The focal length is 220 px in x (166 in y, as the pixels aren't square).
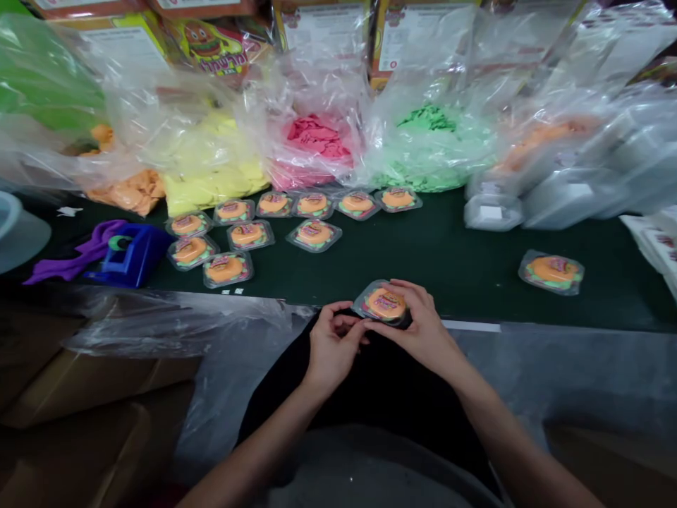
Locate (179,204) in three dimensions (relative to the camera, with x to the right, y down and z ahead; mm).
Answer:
(-342, -141, 462)

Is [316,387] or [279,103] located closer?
[316,387]

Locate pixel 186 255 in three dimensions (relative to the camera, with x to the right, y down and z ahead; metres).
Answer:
(-0.286, 0.005, 0.405)

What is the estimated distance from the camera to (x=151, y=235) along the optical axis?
409mm

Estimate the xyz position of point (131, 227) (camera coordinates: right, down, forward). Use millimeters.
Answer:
(-398, -68, 410)

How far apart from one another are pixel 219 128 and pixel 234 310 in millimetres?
743

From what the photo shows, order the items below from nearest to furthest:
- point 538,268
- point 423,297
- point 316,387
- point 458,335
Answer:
1. point 316,387
2. point 423,297
3. point 538,268
4. point 458,335

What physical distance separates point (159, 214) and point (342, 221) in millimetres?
446

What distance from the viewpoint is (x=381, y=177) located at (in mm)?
498

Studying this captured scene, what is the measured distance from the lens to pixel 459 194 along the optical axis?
1.702ft

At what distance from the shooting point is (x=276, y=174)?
49.7cm

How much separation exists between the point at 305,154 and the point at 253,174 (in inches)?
6.79

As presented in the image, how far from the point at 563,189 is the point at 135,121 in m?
0.74

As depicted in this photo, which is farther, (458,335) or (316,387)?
(458,335)

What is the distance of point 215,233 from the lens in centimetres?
45.7

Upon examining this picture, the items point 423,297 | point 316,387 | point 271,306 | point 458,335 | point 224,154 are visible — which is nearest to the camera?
point 316,387

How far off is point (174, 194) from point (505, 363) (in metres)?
1.41

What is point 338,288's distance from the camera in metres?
0.40

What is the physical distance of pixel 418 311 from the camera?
0.977 ft

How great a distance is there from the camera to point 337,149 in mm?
508

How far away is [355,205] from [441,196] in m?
0.22

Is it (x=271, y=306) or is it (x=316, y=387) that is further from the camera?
(x=271, y=306)

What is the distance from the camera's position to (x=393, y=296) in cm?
33.8
